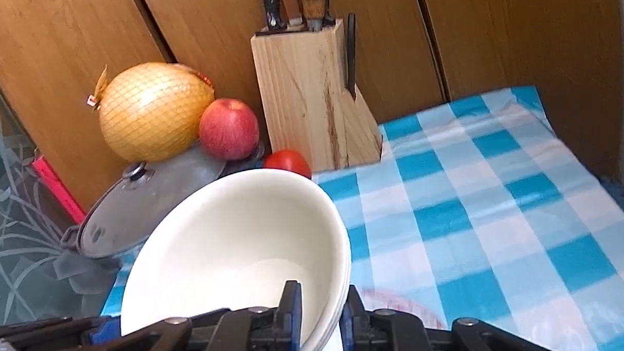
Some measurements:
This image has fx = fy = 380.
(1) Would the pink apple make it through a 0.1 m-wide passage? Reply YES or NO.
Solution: YES
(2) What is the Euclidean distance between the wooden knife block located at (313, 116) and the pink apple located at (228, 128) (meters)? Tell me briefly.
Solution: Approximately 0.115 m.
